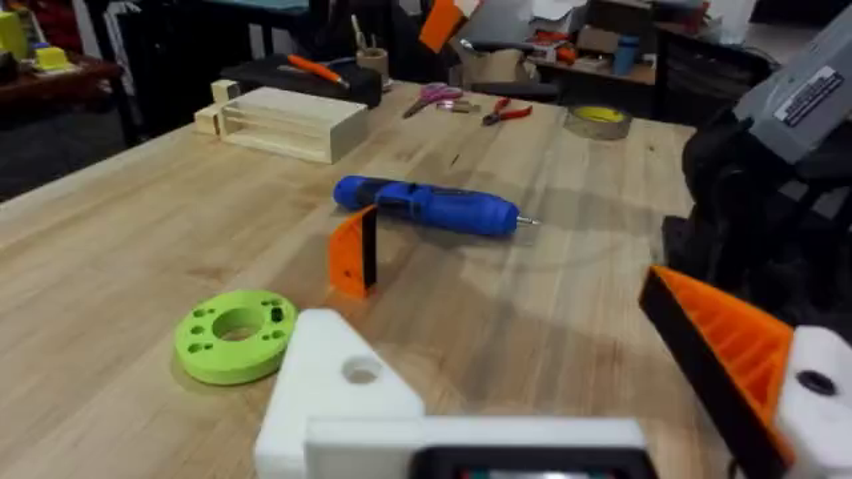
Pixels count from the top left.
Wider than 2 cm? I mean the screwdriver at <457, 210>. Write 1 for yes and 0 for no. 1
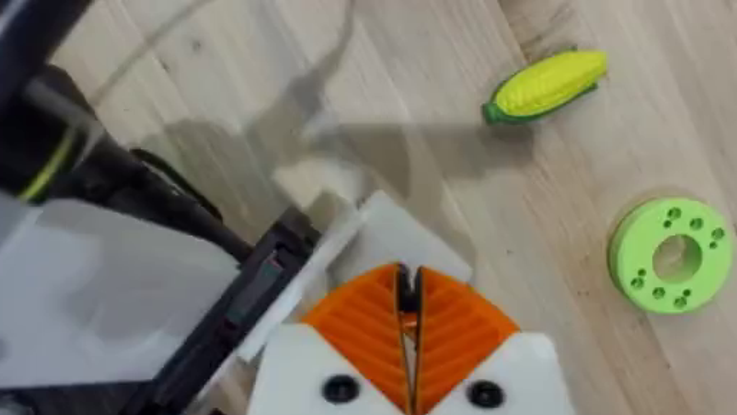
Wider than 6 cm? I mean the green disc. Write 1 for yes and 0 for no. 1
